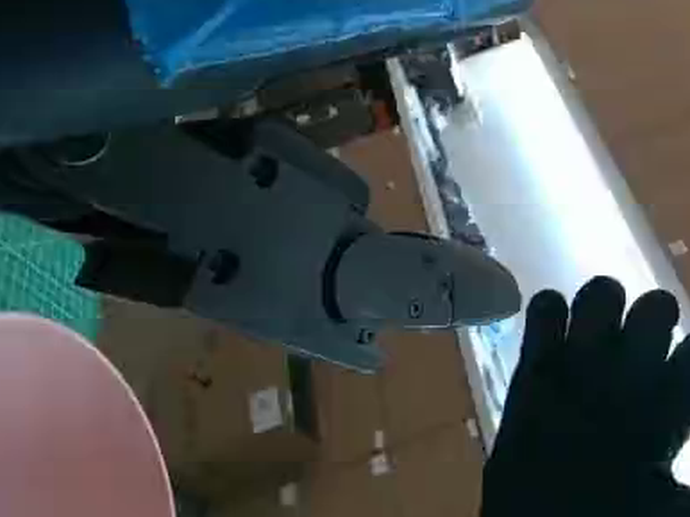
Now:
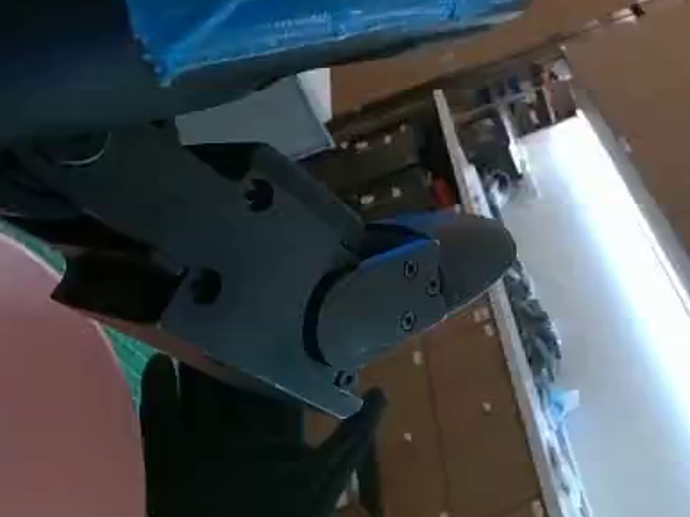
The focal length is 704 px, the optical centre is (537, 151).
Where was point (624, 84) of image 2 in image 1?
[571, 10]
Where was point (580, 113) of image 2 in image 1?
[524, 36]
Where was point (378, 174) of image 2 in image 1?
[313, 93]
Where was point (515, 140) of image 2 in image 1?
[457, 62]
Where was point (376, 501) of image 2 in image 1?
[311, 416]
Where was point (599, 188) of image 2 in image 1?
[541, 115]
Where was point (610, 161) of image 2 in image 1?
[553, 88]
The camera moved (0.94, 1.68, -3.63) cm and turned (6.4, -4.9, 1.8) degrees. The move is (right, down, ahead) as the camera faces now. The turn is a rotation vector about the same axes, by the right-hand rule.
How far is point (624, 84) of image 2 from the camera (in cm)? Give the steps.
Same point in image 1: (571, 10)
Lens distortion: small
Without the rotation = (571, 10) rotated by (-6.4, 4.9, -1.8) degrees = (628, 88)
Parallax in x = 628 - 624 = 4 px, too small to triangulate
Depth ~ 330.9 cm
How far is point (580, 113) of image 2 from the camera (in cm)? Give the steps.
Same point in image 1: (524, 36)
Lens distortion: small
Without the rotation = (524, 36) rotated by (-6.4, 4.9, -1.8) degrees = (582, 115)
Parallax in x = 582 - 580 = 2 px, too small to triangulate
Depth ~ 355.7 cm
